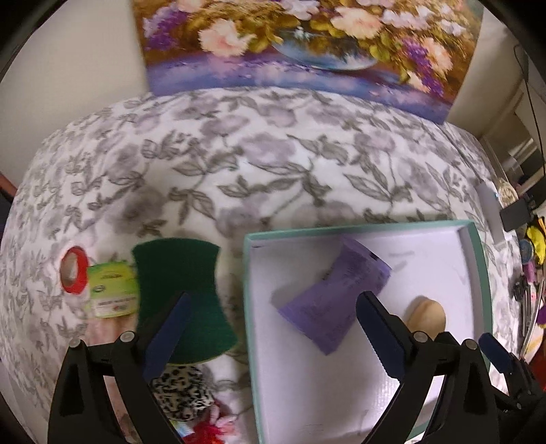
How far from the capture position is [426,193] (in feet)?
0.748

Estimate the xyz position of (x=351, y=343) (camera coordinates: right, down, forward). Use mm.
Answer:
(73, 100, 165)

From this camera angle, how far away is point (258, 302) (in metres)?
0.177

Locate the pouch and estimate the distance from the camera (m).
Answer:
[331, 301], 0.153 m

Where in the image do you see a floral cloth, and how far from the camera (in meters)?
[259, 164], 0.230 meters

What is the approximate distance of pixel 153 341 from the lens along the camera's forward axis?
0.216 ft

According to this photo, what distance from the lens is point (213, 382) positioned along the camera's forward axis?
0.152 m

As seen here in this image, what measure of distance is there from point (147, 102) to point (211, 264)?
35.9 cm

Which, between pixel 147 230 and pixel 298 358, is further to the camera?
pixel 147 230

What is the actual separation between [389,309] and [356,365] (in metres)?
0.064

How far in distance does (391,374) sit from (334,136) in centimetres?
27.0

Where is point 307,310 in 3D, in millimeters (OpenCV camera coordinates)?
(28, 60, 156)

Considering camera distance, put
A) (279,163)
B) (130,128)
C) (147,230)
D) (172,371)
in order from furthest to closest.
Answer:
(130,128) > (279,163) > (147,230) > (172,371)

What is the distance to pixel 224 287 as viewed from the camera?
0.603 feet

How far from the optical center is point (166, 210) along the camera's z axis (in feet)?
0.689

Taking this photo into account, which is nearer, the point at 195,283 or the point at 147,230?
the point at 195,283

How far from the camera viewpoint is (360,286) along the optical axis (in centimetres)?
15.3

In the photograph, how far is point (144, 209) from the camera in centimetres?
21.0

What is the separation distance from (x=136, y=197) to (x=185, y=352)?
0.590ft
